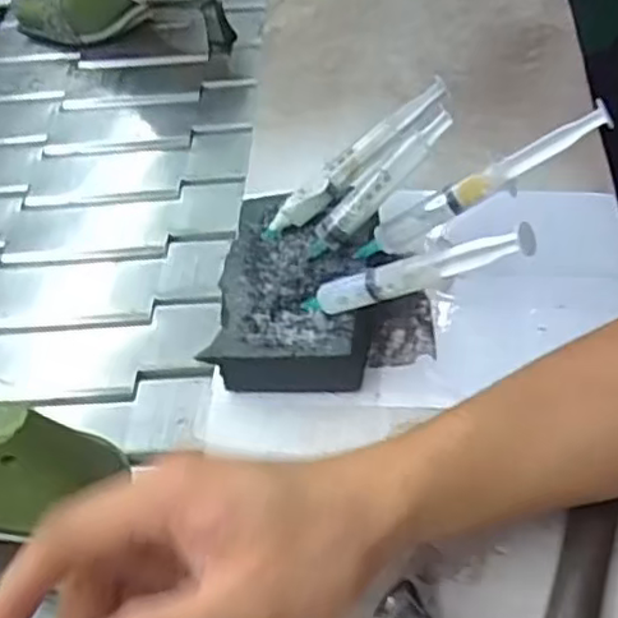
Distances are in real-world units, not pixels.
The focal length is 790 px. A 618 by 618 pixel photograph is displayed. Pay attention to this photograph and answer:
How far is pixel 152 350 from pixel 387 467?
11.05 inches

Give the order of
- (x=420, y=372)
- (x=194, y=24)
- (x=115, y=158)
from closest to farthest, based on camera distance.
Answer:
(x=420, y=372)
(x=115, y=158)
(x=194, y=24)

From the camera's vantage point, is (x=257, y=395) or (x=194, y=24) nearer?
(x=257, y=395)

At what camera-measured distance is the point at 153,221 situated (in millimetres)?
639

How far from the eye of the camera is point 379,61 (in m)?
0.64

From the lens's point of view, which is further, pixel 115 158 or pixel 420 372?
pixel 115 158

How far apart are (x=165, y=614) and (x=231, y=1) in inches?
26.44

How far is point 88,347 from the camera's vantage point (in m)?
0.57

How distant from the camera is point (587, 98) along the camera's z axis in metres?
0.57

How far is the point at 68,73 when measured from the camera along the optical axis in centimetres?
82.0

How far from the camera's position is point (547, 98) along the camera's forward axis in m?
0.58

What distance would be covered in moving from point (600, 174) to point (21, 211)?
0.45 m

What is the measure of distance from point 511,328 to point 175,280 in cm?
26.2

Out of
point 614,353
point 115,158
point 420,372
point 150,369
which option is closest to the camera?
point 614,353

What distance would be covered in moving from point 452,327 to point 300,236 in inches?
4.13

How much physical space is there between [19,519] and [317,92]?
1.250 ft

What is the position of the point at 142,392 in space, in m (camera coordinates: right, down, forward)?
(-0.105, 0.056, 0.531)

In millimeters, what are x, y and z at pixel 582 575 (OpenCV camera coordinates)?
(122, 119, 329)

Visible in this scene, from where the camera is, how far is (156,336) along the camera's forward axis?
0.56 meters

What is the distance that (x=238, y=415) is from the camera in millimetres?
438

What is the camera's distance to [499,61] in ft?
2.02

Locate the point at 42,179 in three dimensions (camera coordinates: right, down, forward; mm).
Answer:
(-212, -103, 697)

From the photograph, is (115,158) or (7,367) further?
(115,158)
